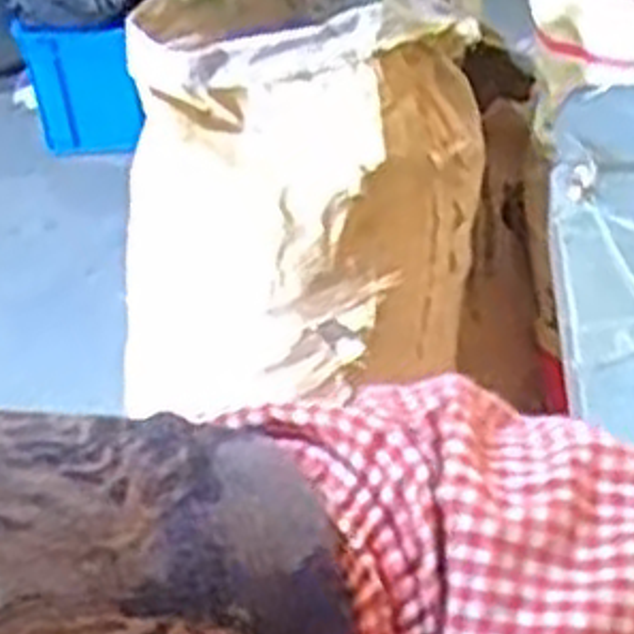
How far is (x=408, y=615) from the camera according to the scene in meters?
0.260

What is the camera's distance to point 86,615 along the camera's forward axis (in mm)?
217

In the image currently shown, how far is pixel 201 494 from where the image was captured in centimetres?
24.4

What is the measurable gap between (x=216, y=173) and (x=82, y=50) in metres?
1.122

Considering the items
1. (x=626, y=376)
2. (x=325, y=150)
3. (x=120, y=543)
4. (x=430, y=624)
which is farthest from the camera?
(x=325, y=150)

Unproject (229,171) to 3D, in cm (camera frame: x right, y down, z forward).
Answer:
(-7.7, -12.9, 126.2)

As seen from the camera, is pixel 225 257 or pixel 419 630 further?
pixel 225 257

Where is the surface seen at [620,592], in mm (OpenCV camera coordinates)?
(57, 52, 251)

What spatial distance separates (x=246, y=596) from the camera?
0.235 metres

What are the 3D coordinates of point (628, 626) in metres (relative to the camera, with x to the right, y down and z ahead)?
(0.058, 0.058, 0.249)

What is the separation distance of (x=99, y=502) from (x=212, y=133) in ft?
3.448

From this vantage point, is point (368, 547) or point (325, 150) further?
point (325, 150)

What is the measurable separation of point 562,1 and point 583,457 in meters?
1.120

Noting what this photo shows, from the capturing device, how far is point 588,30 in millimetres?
1279

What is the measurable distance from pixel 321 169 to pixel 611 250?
0.683 meters

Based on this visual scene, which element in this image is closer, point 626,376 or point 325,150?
point 626,376

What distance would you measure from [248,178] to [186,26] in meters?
0.212

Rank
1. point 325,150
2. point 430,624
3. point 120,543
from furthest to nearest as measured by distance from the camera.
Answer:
point 325,150
point 430,624
point 120,543

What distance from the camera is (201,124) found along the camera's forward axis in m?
1.246

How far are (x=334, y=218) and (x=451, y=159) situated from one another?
13.3cm

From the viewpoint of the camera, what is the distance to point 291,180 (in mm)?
1223

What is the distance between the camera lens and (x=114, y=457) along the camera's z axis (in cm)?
24.2

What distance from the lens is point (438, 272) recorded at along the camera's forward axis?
4.312ft
